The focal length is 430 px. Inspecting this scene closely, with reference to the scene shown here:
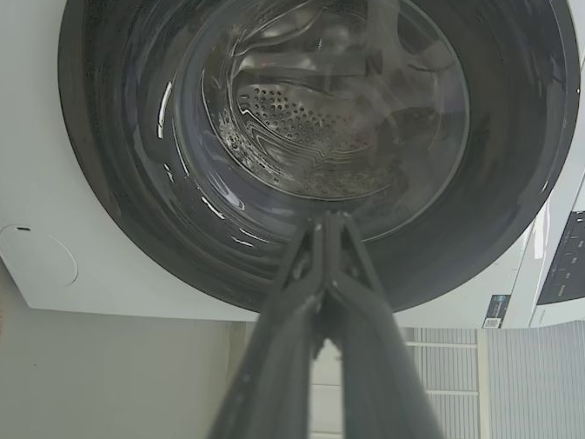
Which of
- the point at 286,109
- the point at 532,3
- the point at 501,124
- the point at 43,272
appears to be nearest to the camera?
the point at 532,3

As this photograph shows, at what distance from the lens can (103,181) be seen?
47.5 cm

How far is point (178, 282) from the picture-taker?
60.7cm

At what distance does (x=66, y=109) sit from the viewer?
435 millimetres

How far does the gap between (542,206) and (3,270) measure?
0.734m

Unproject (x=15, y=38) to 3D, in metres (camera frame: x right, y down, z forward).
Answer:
(-0.275, -0.179, 0.433)

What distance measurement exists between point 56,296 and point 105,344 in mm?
330

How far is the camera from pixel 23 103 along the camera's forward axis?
0.476 metres

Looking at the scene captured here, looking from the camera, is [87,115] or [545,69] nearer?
[545,69]

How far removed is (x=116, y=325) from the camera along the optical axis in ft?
3.232

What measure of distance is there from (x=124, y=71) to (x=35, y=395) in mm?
611

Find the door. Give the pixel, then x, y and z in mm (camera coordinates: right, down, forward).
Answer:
(109,73), at (-174, -140, 416)

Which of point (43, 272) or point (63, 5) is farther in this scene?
point (43, 272)

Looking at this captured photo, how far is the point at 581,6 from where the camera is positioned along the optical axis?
0.344 m

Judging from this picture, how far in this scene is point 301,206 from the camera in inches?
22.14

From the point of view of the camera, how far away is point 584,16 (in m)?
0.348

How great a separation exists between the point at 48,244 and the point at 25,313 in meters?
0.201

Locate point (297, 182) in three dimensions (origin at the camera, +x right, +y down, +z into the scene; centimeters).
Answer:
(0.7, -4.7, 55.1)
